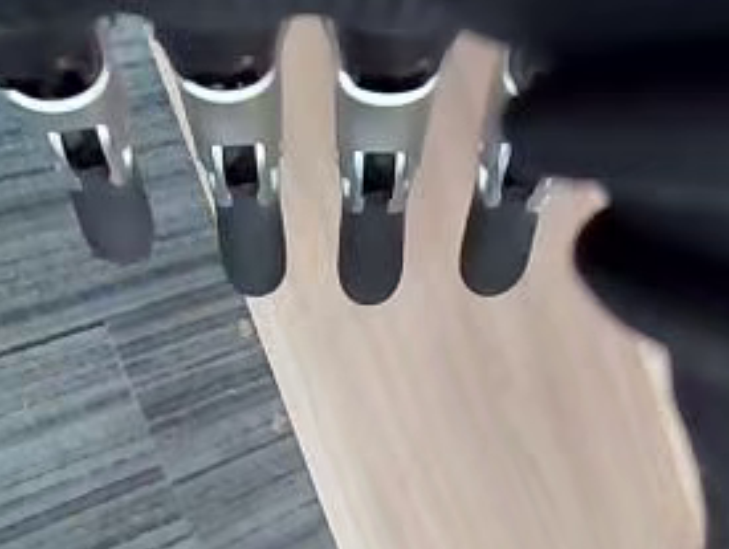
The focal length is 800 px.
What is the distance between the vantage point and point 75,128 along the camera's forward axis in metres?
0.13

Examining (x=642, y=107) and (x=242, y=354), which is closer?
(x=642, y=107)

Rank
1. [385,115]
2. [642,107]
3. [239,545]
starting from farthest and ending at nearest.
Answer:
[239,545] → [385,115] → [642,107]

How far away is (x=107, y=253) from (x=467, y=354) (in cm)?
55.6

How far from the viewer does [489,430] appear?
68.6cm

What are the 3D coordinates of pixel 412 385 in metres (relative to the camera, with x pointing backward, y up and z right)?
(-0.665, -0.092, 0.040)

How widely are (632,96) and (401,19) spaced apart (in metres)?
0.03

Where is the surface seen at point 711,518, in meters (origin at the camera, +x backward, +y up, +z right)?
(-0.061, -0.019, 0.027)

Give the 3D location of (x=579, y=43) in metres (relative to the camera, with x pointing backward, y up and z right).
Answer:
(-0.055, 0.014, 0.014)

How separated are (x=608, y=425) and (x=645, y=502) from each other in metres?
0.09

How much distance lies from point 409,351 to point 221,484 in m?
0.19

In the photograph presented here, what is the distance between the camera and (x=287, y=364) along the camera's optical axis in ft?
2.14

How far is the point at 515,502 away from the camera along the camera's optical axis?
683 mm

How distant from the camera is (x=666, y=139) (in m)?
0.05

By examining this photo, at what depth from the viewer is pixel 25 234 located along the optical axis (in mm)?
604

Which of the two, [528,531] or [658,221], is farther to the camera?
[528,531]

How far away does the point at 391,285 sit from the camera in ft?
0.58

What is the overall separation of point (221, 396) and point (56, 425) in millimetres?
131

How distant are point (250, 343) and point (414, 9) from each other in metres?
0.61

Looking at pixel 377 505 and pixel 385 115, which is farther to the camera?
pixel 377 505

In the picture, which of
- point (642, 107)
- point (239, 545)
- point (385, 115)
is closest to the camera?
point (642, 107)

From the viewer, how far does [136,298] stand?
633 mm

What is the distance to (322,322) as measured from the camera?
0.64 m
